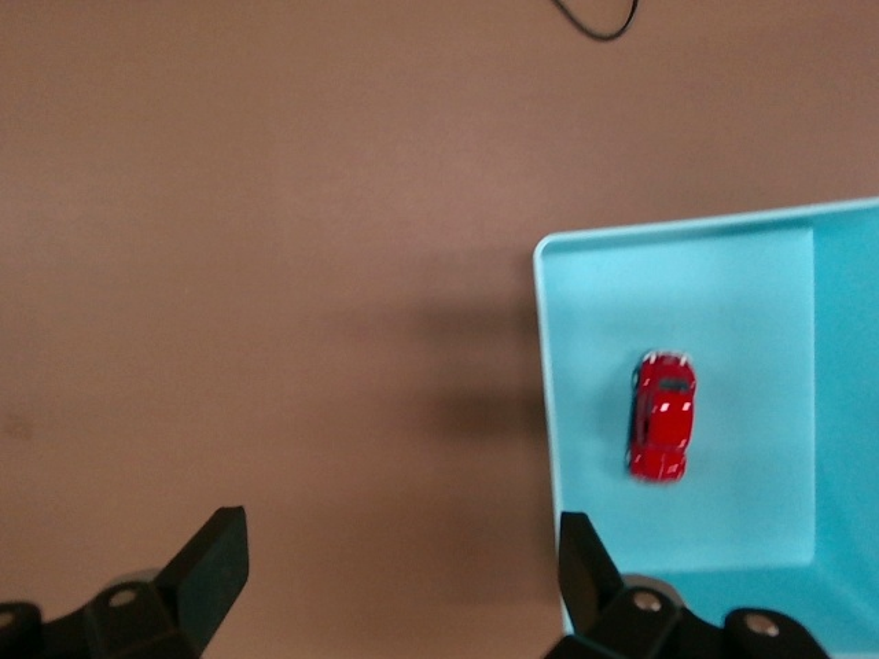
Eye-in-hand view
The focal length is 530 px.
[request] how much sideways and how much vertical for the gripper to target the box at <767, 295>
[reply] Getting the TCP in line with the box takes 0.280 meters to the right and 0.057 meters up.
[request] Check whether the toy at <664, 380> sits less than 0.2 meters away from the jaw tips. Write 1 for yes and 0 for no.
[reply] 0
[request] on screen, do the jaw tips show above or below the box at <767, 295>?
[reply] In the frame, the jaw tips are below the box at <767, 295>.
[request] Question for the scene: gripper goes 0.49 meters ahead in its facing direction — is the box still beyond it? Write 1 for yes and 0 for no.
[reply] 0
